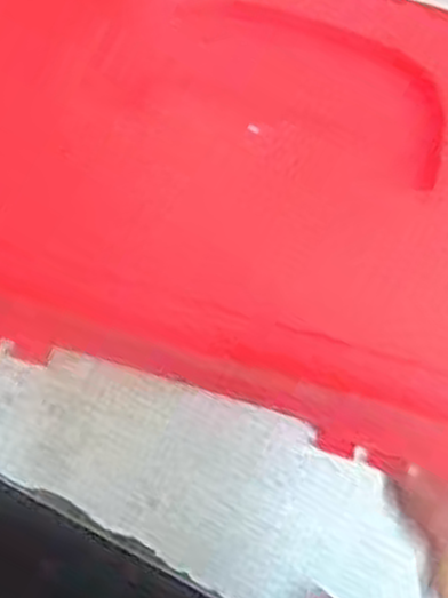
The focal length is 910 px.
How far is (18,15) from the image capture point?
1.240 feet

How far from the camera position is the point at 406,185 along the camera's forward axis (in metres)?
0.381

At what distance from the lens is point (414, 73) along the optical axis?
38.6 centimetres

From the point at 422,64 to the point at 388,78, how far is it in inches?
0.66

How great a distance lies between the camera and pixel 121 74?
0.384 metres

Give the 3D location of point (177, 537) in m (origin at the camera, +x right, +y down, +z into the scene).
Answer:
(-0.021, 0.108, 0.421)

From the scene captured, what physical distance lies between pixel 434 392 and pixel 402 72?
137 mm

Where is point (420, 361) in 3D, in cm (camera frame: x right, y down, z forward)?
(8.2, 2.6, 38.2)

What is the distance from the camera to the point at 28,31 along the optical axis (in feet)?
1.250

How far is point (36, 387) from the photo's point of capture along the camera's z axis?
436mm

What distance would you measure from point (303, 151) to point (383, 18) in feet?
0.227

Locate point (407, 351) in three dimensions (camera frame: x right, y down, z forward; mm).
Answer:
(77, 22, 383)

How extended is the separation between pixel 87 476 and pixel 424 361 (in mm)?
164

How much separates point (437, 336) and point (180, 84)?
0.498ft

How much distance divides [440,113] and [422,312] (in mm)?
85

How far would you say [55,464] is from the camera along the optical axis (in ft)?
1.407

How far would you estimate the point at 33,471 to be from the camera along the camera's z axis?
0.428 meters

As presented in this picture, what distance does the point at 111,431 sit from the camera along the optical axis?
43.0cm
